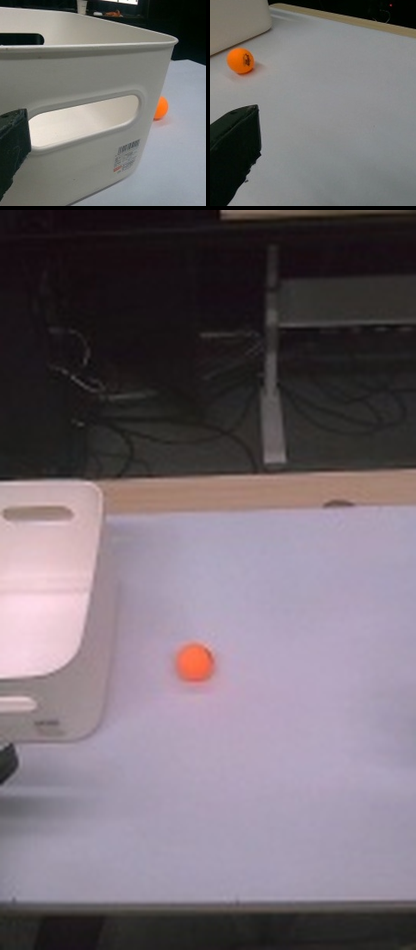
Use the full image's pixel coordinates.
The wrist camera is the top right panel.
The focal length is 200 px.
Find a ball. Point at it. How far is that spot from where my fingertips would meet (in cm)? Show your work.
Where the fingertips would meet: pixel (352, 107), depth ≈ 11.2 cm
Ball: pixel (240, 61), depth ≈ 30.7 cm
Forward = object depth - fingertip depth = 30.7 - 11.2 = 19.5 cm
Right of the fingertips ≈ -15.8 cm
Down from the fingertips ≈ -6.1 cm
Distance = √(forward² + right² + down²) = √(19.5² + (-15.8)² + (-6.1)²) = 25.8 cm
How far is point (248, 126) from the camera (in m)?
0.069
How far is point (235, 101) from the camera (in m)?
0.276
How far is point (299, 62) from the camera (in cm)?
34.5
